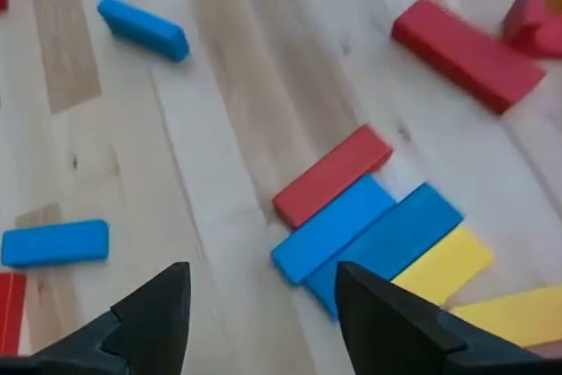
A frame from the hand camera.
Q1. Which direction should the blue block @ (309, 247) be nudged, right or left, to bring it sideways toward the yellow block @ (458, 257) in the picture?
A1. right

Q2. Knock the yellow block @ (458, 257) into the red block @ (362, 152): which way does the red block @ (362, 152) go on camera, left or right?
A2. left

